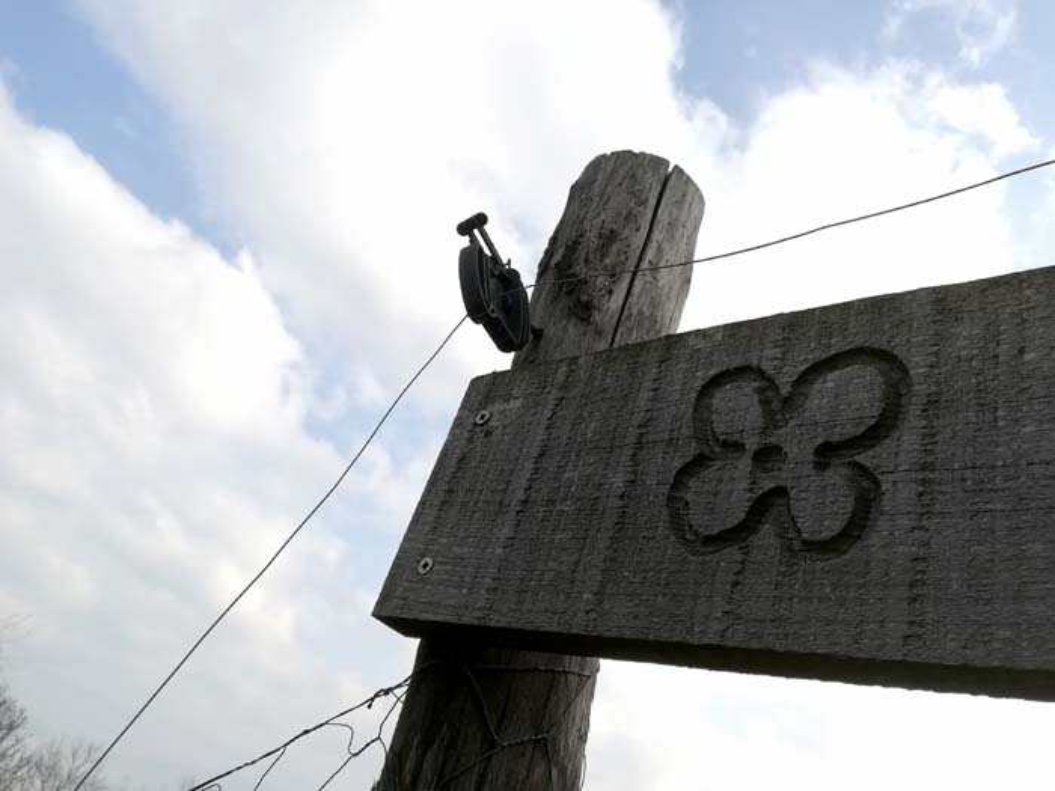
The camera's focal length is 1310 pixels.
please estimate depth for the carved flower symbol at (x=787, y=455)
It's about 66.9 cm away.
Judging by the image, how wide do you think the carved flower symbol at (x=787, y=455) is?
Looks like 14.4 cm.
